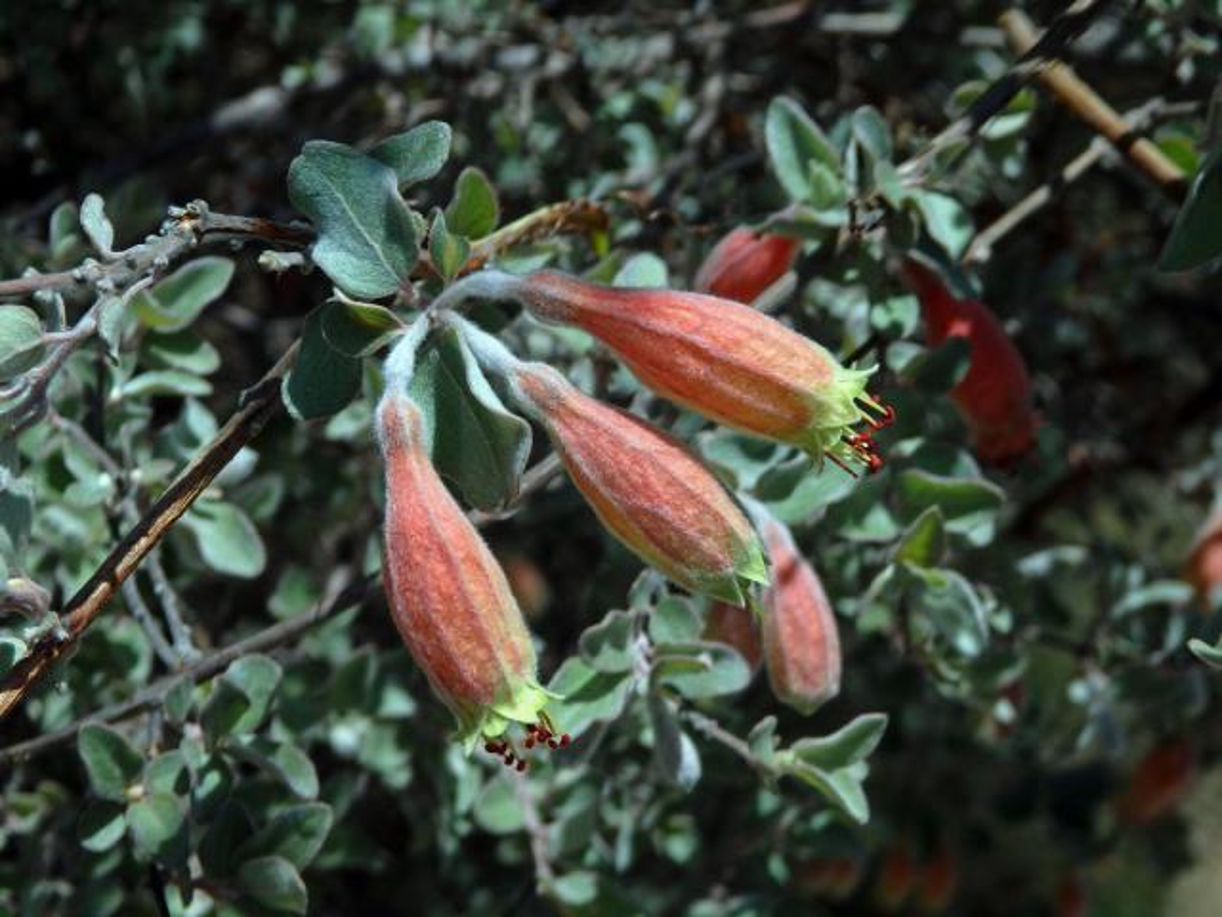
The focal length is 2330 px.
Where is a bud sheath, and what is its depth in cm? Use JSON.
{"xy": [705, 356], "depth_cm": 18.8}
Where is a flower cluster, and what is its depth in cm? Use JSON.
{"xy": [623, 486], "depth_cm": 18.7}
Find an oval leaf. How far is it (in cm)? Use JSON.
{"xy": [354, 218], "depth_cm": 18.9}
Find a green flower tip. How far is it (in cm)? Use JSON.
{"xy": [844, 419], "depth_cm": 18.9}
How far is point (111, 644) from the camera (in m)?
0.235
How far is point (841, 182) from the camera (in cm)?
22.3
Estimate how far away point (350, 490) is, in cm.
28.1
